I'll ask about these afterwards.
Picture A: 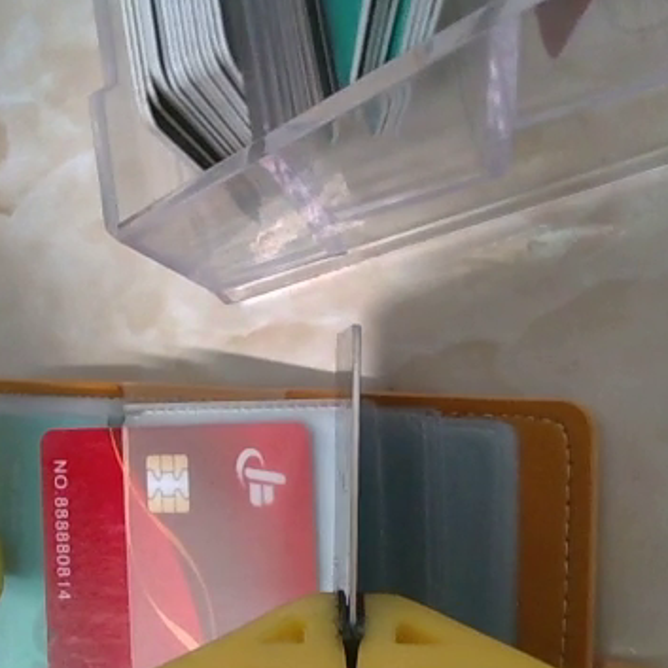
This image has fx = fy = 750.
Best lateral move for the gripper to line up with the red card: left.
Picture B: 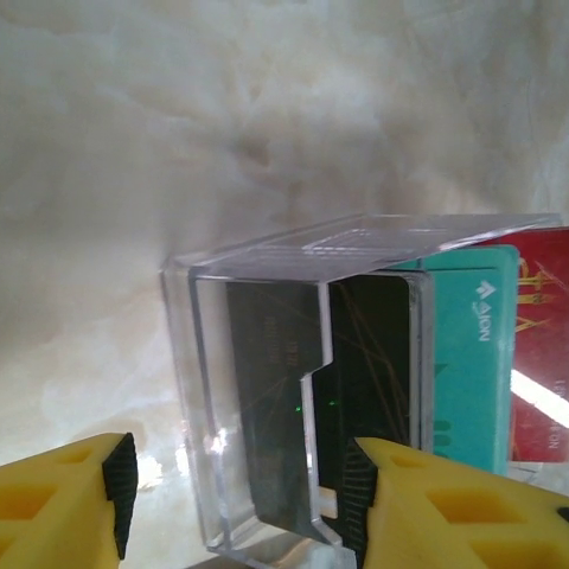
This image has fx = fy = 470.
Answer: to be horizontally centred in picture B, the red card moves left.
